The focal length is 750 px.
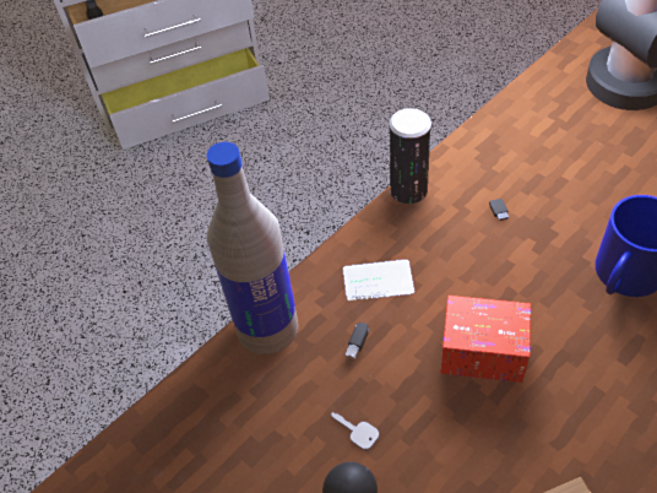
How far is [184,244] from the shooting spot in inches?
88.61

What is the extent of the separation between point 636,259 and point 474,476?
1.048 ft

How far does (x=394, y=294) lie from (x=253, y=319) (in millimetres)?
196

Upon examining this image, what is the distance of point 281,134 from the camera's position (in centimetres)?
251.8

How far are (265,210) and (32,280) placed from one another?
164.0cm

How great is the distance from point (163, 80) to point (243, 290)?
1926 millimetres

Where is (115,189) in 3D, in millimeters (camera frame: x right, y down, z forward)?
(-667, -179, 2411)

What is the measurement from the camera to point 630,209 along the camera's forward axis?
91.8cm

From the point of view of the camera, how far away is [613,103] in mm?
1129

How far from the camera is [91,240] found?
7.498ft

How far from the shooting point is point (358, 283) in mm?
965

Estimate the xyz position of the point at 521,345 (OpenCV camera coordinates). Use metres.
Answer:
(0.215, 0.110, 0.823)

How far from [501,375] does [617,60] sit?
21.74 inches

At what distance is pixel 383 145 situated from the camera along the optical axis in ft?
8.050

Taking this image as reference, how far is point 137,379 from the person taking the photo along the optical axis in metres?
1.979

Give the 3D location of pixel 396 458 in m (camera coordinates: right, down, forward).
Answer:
(0.075, 0.232, 0.817)

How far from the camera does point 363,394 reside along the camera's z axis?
868 millimetres
